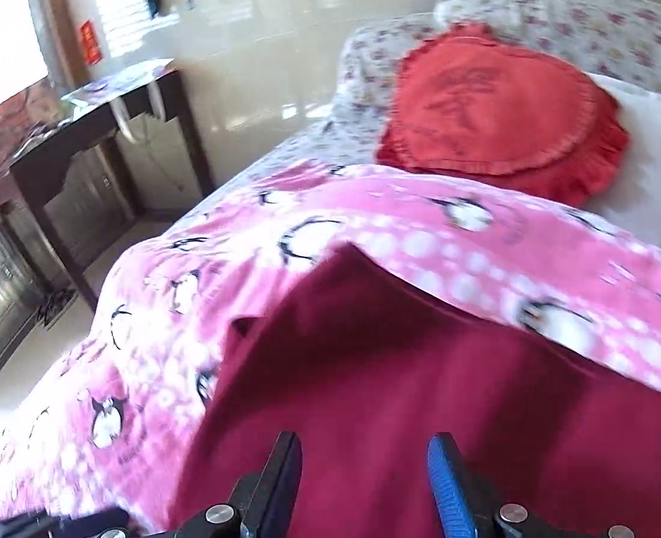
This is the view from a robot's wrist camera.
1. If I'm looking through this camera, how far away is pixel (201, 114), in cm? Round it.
approx. 151 cm
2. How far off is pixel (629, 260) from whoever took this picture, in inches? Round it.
approx. 8 in
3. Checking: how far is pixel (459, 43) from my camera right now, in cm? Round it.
approx. 57 cm
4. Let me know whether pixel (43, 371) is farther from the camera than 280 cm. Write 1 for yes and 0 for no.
0
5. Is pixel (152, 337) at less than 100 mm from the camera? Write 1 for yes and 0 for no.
0
